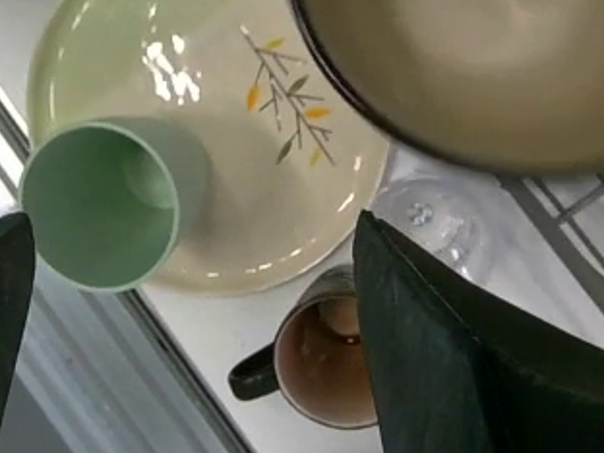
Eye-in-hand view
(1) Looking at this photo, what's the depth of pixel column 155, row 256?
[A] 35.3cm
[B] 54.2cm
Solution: [A]
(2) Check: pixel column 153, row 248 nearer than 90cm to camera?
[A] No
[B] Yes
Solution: [B]
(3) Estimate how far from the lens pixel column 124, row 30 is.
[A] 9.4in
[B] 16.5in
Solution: [B]
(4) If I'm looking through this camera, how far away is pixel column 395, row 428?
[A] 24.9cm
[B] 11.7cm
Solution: [B]
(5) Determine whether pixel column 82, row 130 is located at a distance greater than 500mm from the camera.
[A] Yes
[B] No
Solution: [B]
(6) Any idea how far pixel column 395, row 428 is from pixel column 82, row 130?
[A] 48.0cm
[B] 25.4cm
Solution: [B]
